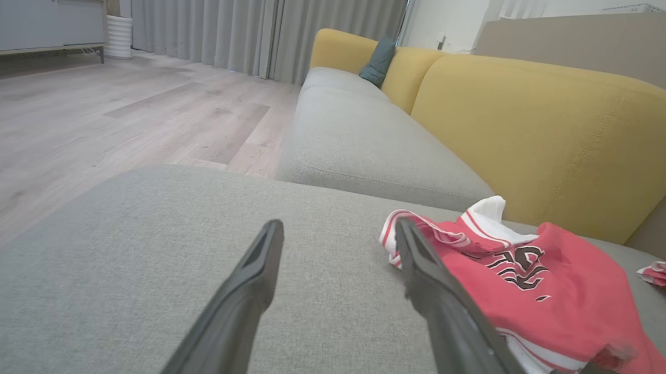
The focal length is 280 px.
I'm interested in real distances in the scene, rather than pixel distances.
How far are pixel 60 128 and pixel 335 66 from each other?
209.3 cm

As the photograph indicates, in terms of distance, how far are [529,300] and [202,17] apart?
12.972 feet

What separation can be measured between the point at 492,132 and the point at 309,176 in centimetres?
61.0

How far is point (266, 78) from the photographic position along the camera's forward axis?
3.480m

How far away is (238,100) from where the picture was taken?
2274 millimetres

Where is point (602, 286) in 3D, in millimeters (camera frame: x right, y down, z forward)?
(306, 113, 298)

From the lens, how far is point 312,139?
0.723 metres

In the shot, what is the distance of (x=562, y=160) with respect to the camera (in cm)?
61.2

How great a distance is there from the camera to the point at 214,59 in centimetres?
341.6

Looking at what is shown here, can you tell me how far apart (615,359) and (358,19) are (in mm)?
3751

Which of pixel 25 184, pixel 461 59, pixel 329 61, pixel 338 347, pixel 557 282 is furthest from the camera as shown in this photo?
pixel 329 61

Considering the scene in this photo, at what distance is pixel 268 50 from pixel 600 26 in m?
3.133

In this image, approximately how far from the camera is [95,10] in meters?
2.201

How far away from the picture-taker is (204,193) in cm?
37.2

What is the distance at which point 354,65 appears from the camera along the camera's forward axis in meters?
2.642

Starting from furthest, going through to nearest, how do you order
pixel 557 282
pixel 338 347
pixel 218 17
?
pixel 218 17, pixel 557 282, pixel 338 347

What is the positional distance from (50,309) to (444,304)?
272 mm

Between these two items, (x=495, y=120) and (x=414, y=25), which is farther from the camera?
(x=414, y=25)

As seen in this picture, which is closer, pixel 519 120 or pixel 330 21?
pixel 519 120

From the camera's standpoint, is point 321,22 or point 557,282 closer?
point 557,282

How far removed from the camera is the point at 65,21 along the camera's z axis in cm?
193.2

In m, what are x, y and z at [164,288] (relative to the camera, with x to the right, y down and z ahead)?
(-0.137, 0.083, 0.226)

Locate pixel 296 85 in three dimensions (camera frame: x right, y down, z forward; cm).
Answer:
(-44.3, -124.1, 353.9)
